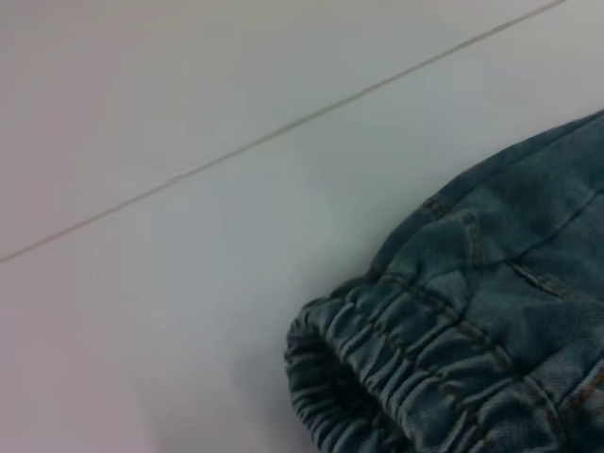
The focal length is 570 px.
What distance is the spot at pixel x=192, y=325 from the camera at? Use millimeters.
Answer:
279 mm.
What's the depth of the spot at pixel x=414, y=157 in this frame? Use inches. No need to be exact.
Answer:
13 in.
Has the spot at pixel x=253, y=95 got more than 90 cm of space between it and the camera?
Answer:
No.
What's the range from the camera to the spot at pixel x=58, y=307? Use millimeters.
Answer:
292 mm.
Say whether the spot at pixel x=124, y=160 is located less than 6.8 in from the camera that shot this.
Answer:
No.
